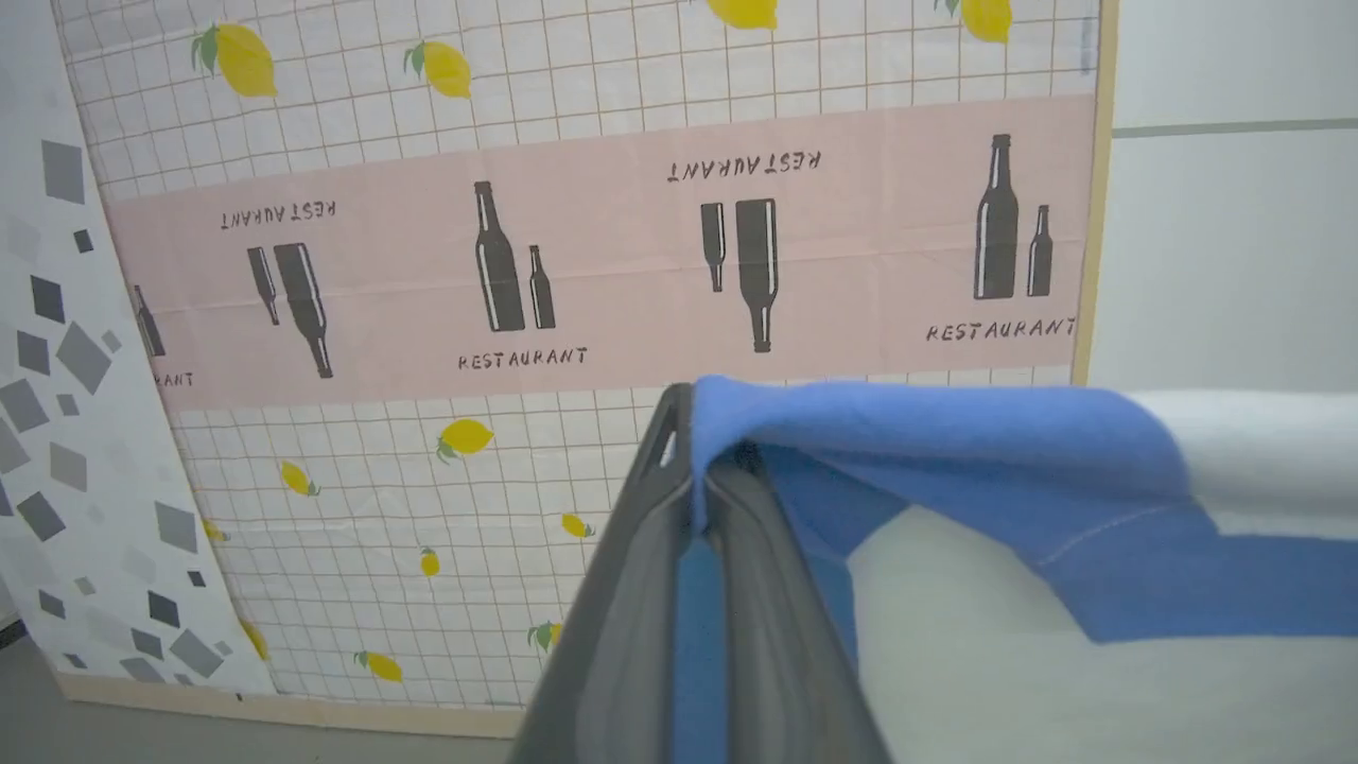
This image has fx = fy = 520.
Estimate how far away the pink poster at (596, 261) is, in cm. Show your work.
Actual size ≈ 123.8 cm
Edge pixels: (134, 293), (1084, 228)
Apparent size = √((1084 - 134)² + (293 - 228)²) = 952 px
Depth = focal length · actual size / apparent size = 520 · 123.8 / 952 = 67.6 cm
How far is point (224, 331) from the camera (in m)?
0.701
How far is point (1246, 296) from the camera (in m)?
0.672
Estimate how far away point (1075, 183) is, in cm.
57.8
